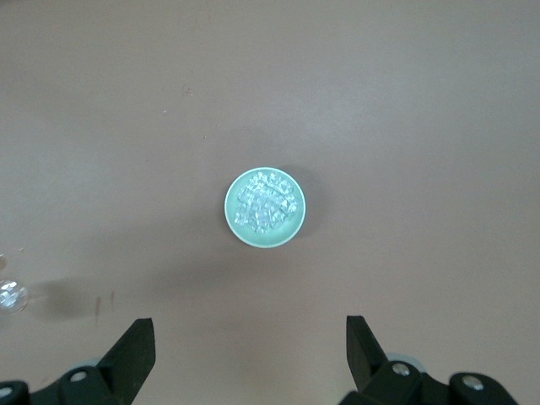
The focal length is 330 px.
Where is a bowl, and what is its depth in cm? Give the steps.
Location: (274, 238)
Opposite edges: (224, 207), (305, 207)
Size in the image = 305 − 224 = 81 px
True size ≈ 13.5 cm
Depth = focal length × true size / size in the image = 330 × 13.5 / 81 = 55.0 cm
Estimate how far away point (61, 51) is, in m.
0.565
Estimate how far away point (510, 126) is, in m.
0.555
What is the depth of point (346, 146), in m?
0.571
